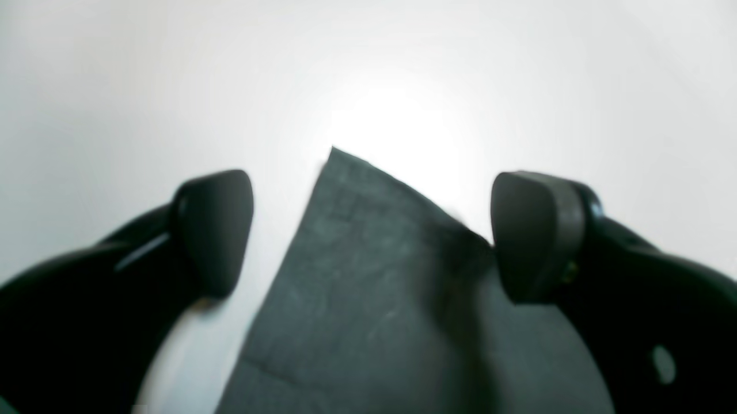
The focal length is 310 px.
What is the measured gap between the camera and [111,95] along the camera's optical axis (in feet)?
0.380

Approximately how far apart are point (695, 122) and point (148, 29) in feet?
0.895

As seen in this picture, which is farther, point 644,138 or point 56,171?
point 644,138

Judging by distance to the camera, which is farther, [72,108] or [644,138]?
[644,138]

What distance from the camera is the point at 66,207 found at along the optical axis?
0.344 feet

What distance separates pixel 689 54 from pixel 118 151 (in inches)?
11.60

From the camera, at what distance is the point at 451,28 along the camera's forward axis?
15.3 cm

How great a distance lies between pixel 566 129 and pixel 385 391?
0.143 m

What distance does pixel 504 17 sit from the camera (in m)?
0.161

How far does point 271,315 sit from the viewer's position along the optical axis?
4.22 inches

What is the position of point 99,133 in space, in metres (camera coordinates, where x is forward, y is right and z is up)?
(0.112, -0.100, 0.028)

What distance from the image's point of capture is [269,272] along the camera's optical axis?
0.112 meters

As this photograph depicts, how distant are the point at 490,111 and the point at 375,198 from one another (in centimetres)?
7.1

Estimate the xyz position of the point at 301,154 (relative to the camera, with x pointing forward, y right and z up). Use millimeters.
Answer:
(125, -29, 22)

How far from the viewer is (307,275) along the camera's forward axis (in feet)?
0.370

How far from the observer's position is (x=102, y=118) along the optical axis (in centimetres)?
11.3

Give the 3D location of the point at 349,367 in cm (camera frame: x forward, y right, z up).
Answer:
(9.9, -0.8, -5.0)

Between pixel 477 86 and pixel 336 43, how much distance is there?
0.223 ft

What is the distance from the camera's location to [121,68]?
0.119 m

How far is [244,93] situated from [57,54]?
6.9cm

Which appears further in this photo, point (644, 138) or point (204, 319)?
point (644, 138)
